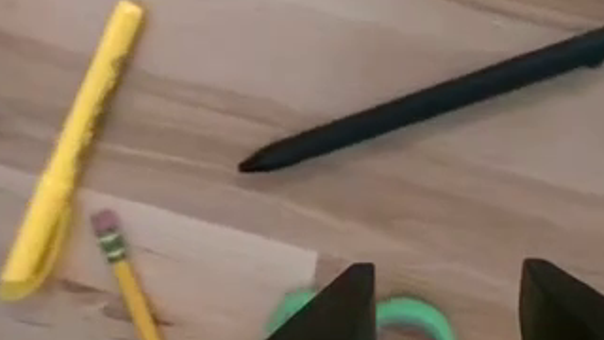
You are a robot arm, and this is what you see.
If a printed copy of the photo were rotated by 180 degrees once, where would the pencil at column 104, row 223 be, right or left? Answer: right
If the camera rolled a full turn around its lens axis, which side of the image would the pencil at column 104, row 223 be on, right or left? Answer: left
